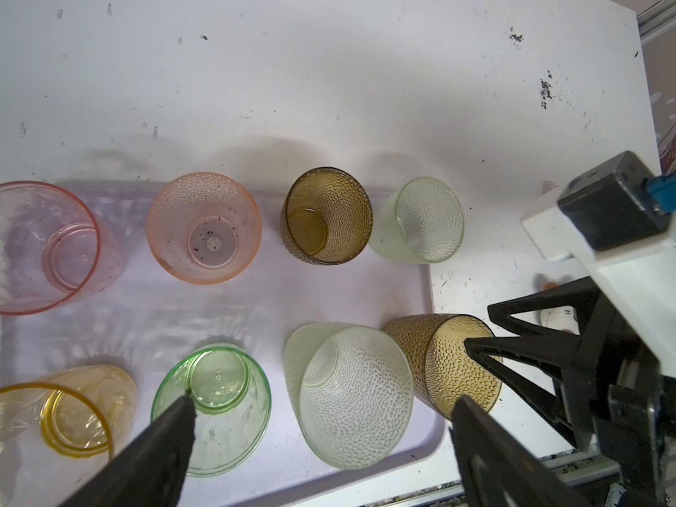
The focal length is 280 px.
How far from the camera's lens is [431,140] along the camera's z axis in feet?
1.23

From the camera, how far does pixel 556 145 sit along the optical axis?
1.507 ft

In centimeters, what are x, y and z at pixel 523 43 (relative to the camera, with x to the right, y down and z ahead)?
(29.0, -30.8, 45.9)

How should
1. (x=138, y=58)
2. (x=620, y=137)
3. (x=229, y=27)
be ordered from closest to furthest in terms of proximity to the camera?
(x=138, y=58) < (x=229, y=27) < (x=620, y=137)

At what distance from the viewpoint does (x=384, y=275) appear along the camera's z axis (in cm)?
32.5

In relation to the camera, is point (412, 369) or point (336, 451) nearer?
point (336, 451)

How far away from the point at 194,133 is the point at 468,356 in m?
0.31

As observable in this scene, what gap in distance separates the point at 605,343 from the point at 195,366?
11.17 inches

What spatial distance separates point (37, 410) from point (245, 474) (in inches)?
6.63

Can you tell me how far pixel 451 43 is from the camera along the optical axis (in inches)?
15.94

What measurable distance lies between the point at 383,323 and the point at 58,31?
40.4 centimetres

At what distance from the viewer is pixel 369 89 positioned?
34.8 cm

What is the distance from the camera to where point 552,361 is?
0.17 m

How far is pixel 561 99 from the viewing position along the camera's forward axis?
476mm

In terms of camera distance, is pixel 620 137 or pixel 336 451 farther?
pixel 620 137

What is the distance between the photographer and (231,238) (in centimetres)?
26.4

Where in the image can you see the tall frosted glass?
[347, 385]

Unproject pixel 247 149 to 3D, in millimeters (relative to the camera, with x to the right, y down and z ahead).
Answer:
(-94, -100, 286)
